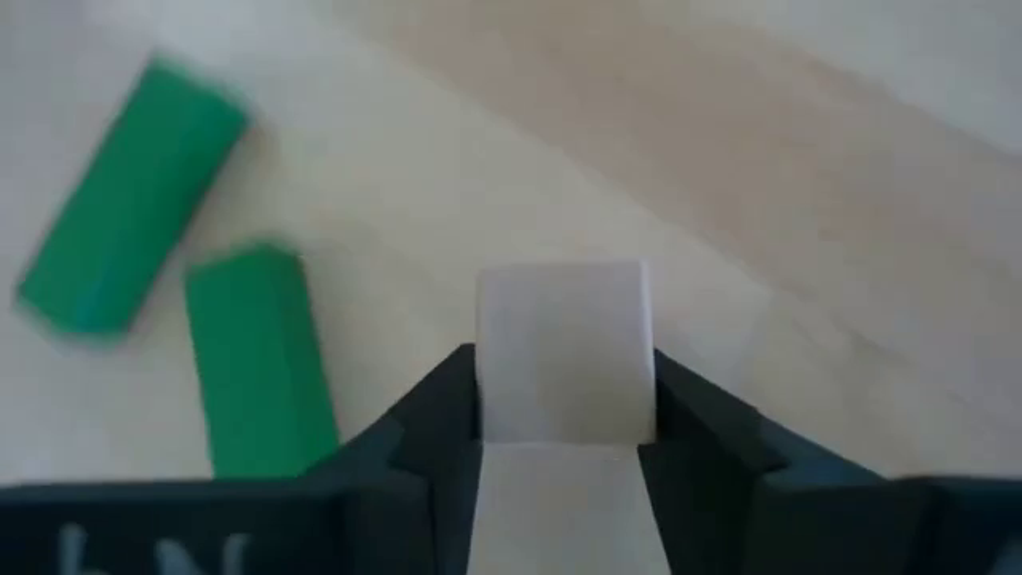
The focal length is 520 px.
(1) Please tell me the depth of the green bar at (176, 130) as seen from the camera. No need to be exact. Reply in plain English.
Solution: Measured from the camera, the green bar at (176, 130) is 13 centimeters away.
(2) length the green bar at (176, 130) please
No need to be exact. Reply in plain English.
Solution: Measured end to end, the green bar at (176, 130) is approximately 7 centimeters.
